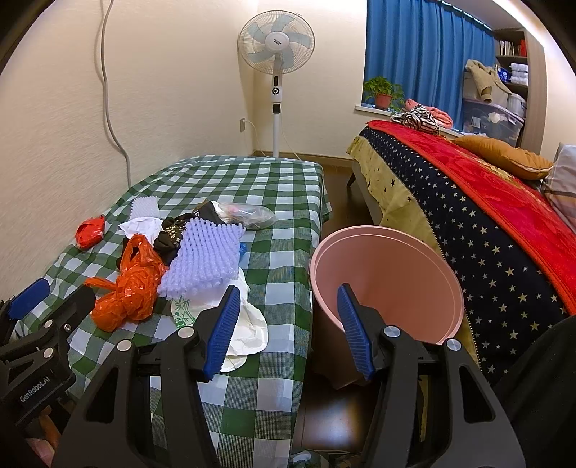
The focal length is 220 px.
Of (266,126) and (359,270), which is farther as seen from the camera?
(266,126)

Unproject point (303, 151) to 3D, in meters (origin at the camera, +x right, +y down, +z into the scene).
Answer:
(0.119, -0.643, 1.591)

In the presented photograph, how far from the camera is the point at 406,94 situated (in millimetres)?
1625

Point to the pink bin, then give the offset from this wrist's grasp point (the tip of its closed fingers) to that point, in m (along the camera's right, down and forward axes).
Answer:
[387, 277], offset (0.200, 0.046, 0.280)

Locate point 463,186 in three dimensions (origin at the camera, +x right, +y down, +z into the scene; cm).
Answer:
(30.8, -8.8, 29.1)

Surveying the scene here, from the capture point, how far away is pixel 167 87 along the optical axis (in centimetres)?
50.1

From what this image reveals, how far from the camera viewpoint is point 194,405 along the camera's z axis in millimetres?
44

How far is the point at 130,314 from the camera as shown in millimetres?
186

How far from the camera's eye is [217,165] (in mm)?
607

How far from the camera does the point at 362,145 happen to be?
101.7 cm

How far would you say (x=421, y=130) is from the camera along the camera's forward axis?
2.549 feet

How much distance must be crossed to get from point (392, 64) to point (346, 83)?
3.016ft

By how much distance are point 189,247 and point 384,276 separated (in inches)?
14.18

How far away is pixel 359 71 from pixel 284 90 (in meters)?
0.565

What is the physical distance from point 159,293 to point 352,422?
1.532 ft

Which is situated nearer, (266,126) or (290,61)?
(290,61)

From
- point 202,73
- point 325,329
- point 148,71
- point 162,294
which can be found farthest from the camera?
point 202,73

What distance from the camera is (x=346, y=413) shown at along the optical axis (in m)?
0.361
